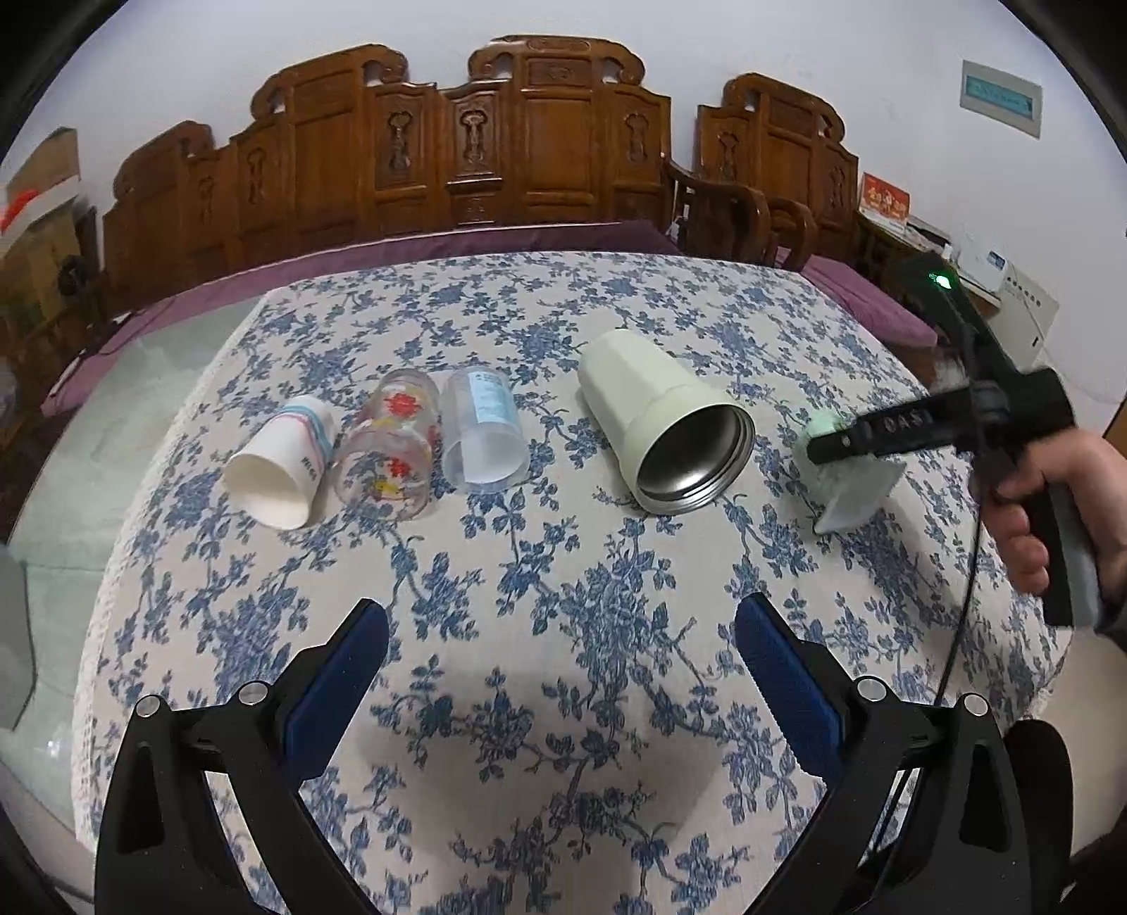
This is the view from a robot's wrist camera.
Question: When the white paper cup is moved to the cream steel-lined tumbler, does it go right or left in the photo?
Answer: right

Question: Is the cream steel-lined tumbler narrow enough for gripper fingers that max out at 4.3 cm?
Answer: no

